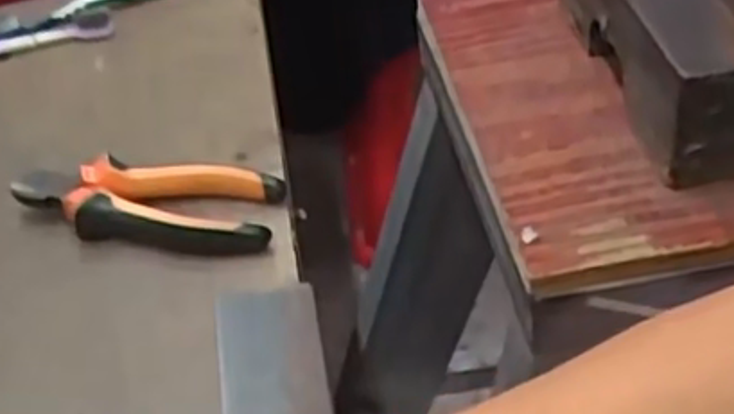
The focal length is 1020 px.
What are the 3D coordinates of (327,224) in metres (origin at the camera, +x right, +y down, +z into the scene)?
(-0.059, 0.026, 1.502)

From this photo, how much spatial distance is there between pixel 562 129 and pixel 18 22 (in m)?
0.39

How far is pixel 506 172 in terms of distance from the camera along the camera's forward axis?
0.61 meters

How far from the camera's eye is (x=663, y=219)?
57.1cm

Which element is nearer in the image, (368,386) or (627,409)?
(627,409)

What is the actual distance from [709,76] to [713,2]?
64 mm

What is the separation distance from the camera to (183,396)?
1.571 feet

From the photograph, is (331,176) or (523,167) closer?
(523,167)

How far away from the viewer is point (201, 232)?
52.7 centimetres

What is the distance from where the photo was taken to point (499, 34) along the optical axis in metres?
0.72

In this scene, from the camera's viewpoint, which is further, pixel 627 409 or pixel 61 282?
pixel 61 282

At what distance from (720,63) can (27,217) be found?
38.6 cm

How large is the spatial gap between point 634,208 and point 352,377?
559 millimetres

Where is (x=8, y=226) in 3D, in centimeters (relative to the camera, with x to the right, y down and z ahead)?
(-20.5, 1.1, 57.0)

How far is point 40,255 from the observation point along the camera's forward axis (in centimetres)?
54.8

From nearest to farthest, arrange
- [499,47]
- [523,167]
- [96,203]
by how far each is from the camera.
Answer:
[96,203] → [523,167] → [499,47]

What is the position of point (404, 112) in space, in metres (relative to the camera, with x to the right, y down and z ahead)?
(0.048, -0.123, 1.315)

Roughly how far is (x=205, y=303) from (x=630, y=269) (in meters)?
0.23

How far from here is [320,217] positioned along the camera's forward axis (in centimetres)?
148.9

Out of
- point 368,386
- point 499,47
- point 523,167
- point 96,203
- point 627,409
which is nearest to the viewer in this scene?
point 627,409

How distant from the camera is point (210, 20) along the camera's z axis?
0.71 metres

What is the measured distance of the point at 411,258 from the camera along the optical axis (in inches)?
36.70

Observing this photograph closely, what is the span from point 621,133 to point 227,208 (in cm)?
24.3
